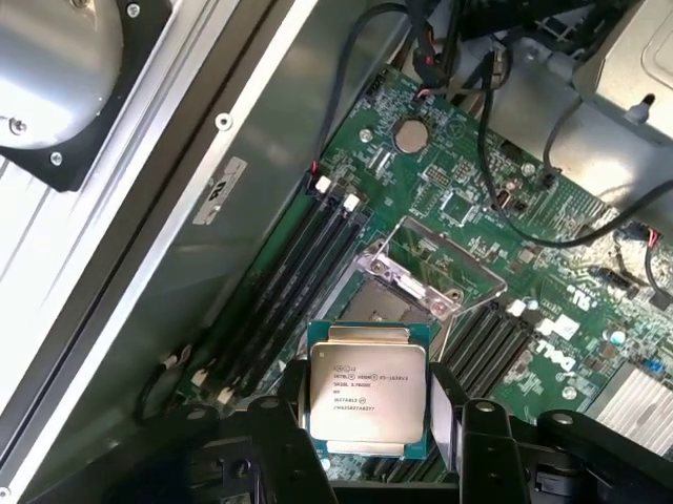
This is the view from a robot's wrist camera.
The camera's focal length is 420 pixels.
- the socket at <405, 281> z distance from camera: 0.26 metres
- the spot at pixel <349, 355> depth (from camera): 0.14 metres
- the cpu at <367, 392> distance from lens: 0.14 metres
- camera-nearest of the spot at pixel <326, 159> and the spot at pixel <177, 312>: The spot at pixel <177, 312>
